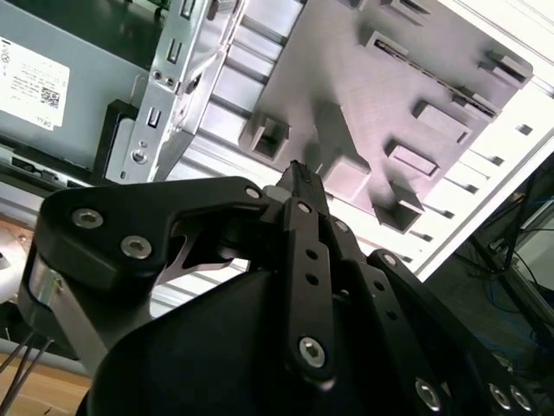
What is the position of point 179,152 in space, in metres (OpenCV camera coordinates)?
(-0.090, -0.050, 0.320)

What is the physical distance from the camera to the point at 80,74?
0.620 ft

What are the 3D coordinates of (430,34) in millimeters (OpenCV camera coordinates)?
(139, -153, 305)

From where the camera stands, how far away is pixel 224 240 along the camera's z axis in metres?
0.11

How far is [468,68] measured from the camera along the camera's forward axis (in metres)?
0.32

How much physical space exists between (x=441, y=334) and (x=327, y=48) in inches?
11.23

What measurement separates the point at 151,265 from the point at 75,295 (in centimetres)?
1.7

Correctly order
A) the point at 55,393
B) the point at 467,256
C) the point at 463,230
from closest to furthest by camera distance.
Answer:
the point at 463,230
the point at 55,393
the point at 467,256

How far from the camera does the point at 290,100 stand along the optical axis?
34.3 cm

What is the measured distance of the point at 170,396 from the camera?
5.4cm

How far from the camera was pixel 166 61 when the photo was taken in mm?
171

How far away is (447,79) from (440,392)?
12.92 inches

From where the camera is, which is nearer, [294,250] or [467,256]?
[294,250]

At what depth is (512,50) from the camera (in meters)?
0.31

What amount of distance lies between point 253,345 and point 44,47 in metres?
0.20

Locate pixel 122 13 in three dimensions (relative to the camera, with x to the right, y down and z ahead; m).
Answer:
(-0.133, -0.166, 0.294)

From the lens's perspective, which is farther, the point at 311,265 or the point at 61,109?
the point at 61,109

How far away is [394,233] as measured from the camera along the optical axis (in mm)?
432

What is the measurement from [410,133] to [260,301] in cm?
32.2

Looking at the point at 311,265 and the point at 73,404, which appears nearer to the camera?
the point at 311,265

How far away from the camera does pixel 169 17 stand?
6.37 inches

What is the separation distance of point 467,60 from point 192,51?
10.61 inches

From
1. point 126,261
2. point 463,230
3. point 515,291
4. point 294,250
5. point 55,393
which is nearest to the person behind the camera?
point 126,261
